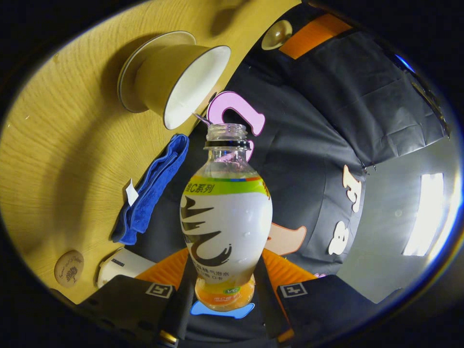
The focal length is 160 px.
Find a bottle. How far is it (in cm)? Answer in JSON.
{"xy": [225, 203], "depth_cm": 8.2}
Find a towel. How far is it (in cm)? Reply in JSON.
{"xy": [133, 216], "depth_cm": 29.6}
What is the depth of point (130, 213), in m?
0.28
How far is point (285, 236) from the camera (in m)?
0.61
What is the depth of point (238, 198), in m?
0.08
